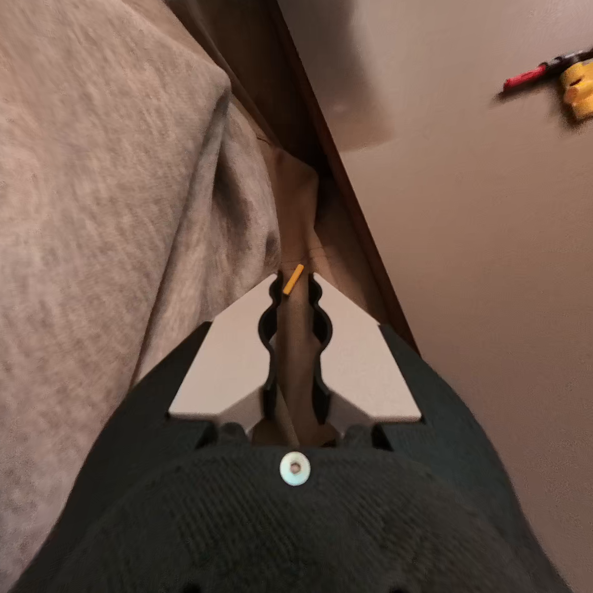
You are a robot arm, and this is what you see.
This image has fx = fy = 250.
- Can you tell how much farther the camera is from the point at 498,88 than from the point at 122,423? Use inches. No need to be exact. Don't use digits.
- Three inches.
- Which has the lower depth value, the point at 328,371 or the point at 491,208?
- The point at 328,371.
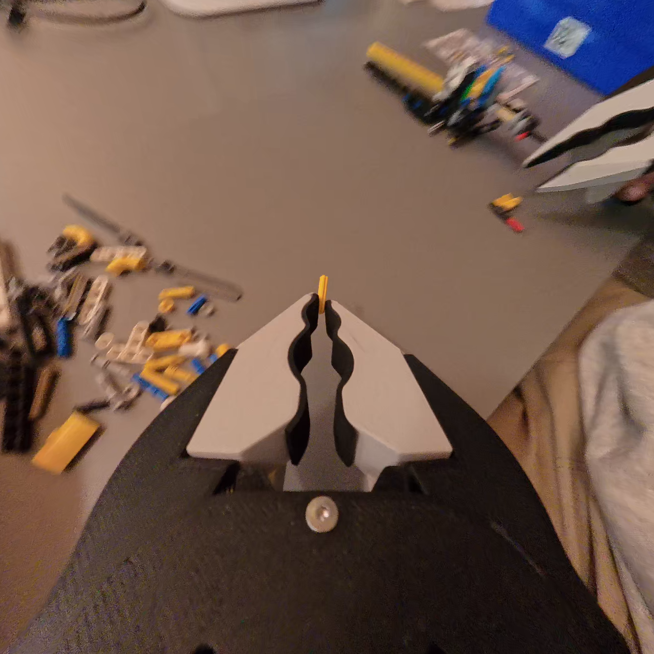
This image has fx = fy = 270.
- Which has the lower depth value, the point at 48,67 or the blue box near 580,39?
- The point at 48,67.
